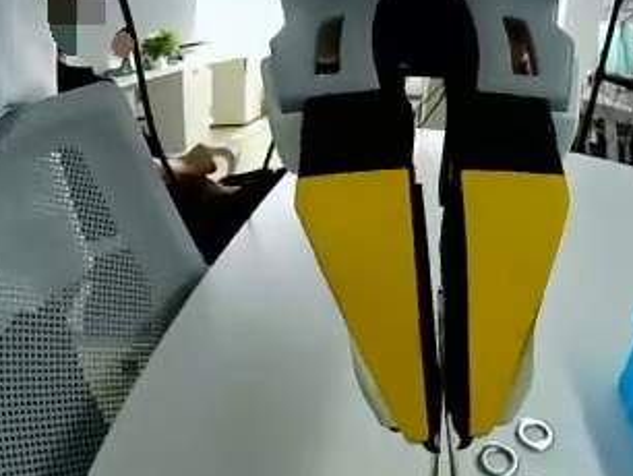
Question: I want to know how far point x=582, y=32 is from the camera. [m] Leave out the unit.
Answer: 3.210

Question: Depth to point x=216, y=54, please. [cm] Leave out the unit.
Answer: 389.4

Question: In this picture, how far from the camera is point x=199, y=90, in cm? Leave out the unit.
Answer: 334.6

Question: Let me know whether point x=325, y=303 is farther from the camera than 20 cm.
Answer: Yes

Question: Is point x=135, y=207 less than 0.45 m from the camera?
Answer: Yes

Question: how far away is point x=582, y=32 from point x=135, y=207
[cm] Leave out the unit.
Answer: 427.3

